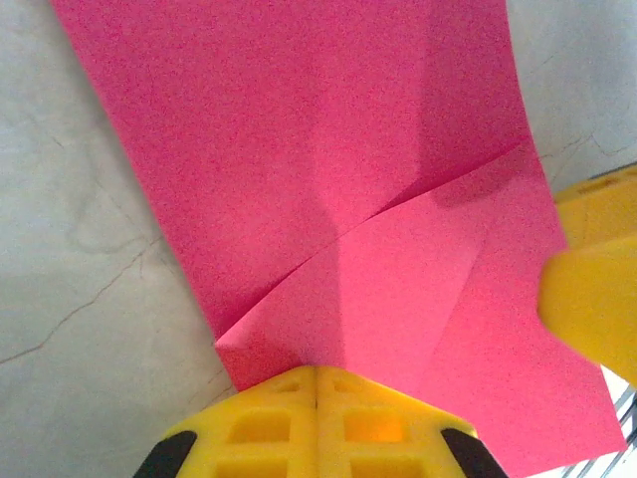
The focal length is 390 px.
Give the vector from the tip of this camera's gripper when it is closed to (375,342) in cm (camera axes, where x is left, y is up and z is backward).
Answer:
(-1.5, 0.9, -0.6)

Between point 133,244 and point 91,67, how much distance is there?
0.091 ft

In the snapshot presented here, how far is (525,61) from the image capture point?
10.5 cm

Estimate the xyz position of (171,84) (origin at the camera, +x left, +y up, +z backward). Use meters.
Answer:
(0.023, 0.025, -0.062)

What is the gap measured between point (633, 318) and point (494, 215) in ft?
0.164

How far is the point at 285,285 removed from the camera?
82 mm

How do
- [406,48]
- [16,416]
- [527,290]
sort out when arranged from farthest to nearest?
[527,290]
[406,48]
[16,416]

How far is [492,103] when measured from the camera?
0.323 ft

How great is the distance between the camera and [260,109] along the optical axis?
71 millimetres

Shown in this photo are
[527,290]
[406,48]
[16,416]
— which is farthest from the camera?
[527,290]

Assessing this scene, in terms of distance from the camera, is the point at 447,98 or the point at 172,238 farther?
the point at 447,98

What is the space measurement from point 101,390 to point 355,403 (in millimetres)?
46

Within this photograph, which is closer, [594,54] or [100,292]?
[100,292]

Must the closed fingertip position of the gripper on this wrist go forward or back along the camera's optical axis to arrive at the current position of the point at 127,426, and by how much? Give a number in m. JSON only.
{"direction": "back", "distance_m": 0.019}

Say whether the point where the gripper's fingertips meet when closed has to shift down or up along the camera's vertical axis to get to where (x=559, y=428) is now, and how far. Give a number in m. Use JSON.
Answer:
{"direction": "down", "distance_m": 0.028}

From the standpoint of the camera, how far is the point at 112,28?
57mm

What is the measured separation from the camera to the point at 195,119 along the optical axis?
0.215ft

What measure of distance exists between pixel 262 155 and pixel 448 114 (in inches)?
1.92

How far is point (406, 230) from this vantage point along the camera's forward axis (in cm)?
9.5

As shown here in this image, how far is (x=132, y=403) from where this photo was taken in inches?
2.87

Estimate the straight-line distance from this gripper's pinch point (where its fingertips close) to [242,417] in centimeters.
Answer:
2.6

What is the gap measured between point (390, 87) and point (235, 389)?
2.88 inches

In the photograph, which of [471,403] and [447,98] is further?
[471,403]

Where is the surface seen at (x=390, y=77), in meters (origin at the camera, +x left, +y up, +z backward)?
(-0.017, 0.035, -0.083)

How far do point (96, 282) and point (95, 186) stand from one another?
0.016 meters

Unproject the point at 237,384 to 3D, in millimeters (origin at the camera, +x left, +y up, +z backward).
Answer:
(16, -30, -82)

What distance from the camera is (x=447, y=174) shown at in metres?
0.098
